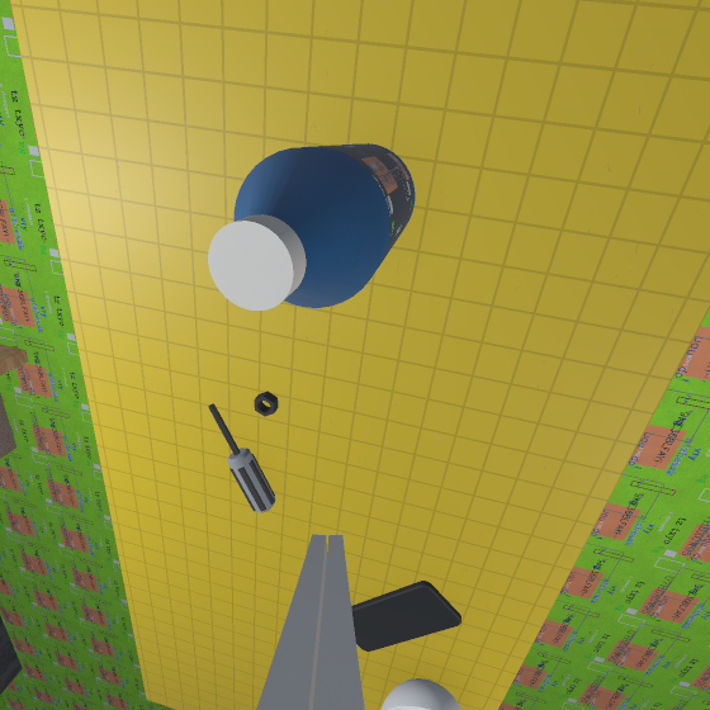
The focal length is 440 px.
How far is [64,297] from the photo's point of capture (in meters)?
1.433

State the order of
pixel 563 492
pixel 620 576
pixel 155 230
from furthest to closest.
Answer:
pixel 620 576, pixel 563 492, pixel 155 230

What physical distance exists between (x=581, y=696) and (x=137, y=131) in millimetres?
2306

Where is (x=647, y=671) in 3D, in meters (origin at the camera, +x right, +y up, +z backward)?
(1.052, -1.139, -1.587)

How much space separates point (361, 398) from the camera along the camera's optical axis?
15.29 inches

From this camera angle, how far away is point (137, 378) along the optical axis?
0.436 metres

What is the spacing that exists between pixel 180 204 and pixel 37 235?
1331 mm

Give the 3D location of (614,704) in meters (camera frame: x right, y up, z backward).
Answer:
(1.002, -1.350, -1.704)

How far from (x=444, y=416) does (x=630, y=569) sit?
145.1cm

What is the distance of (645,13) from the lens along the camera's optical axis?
24.0cm

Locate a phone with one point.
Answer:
(402,616)

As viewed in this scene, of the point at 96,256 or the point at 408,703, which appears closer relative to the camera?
the point at 96,256

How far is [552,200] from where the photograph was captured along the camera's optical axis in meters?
0.289

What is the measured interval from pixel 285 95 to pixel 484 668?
0.614 m

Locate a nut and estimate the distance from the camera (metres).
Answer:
[263,407], 0.411 metres

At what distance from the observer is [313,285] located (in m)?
0.175

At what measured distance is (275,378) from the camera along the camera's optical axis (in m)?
0.399

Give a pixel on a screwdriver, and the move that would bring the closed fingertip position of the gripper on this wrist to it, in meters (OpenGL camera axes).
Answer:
(246,471), offset (-0.098, -0.058, -0.301)

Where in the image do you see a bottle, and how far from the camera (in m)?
[325, 219], 0.165 m

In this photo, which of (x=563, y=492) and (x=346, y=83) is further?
(x=563, y=492)

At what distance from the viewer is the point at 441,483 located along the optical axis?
410 millimetres
